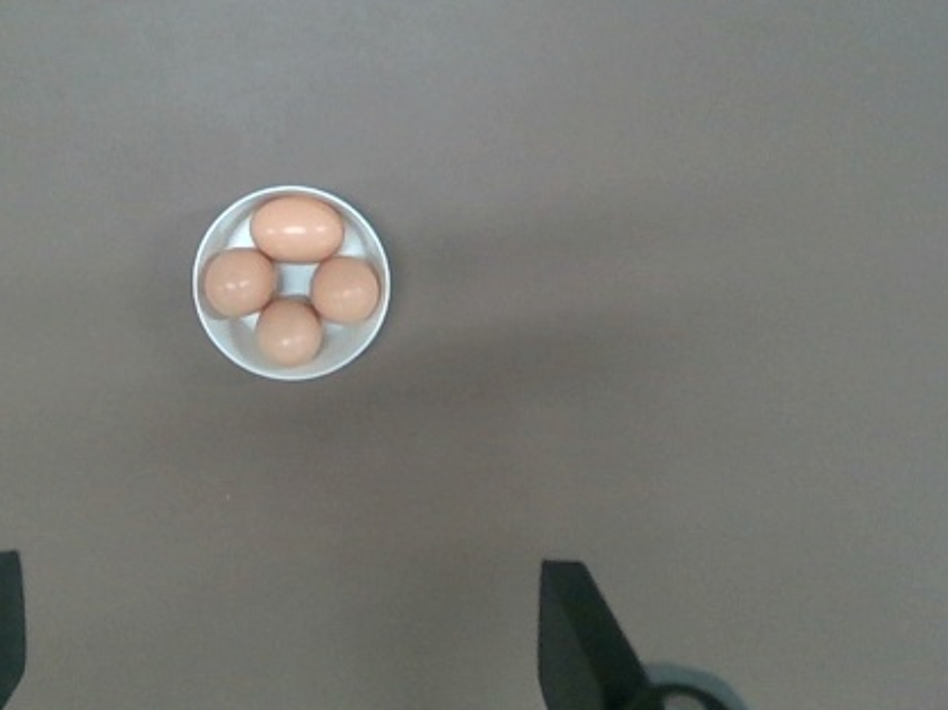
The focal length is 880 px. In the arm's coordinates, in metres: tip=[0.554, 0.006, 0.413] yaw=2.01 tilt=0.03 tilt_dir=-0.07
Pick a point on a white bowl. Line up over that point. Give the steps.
White bowl: pixel (289, 280)
Spot straight below the gripper: (331, 275)
Error right in the picture ≈ -0.027 m
Error up in the picture ≈ -0.006 m
Picture right, in the arm's axes = (cos(yaw), sin(yaw)) = (cos(2.01), sin(2.01)) = (-0.425, 0.905)
Picture up, in the arm's axes = (-sin(yaw), cos(yaw)) = (-0.905, -0.425)
Move = error right · picture right + error up · picture up = -0.027 · (-0.425, 0.905) + (-0.006) · (-0.905, -0.425) = (0.017, -0.022) m
Target = tip + move = (0.554, 0.006) + (0.017, -0.022) = (0.571, -0.016) m
Length of the move = √(0.017² + (-0.022)²) = 0.028 m
Lined up already (within 0.02 m)? 0.028 ≥ 0.02, so no
